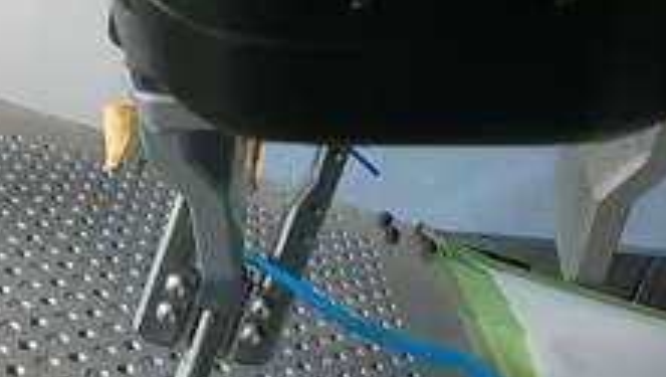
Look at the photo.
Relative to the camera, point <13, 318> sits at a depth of 0.38 meters.
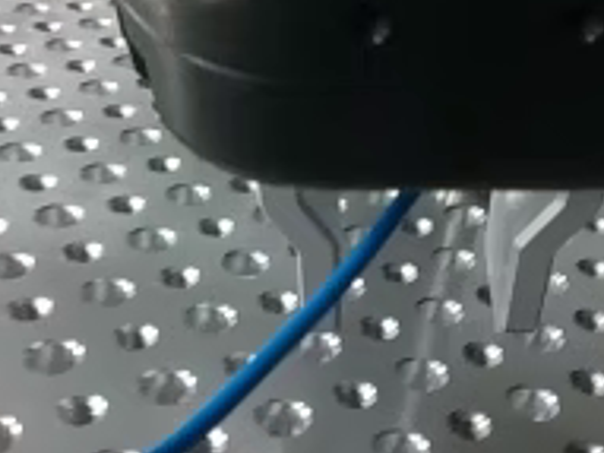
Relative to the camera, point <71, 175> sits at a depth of 0.21 meters.
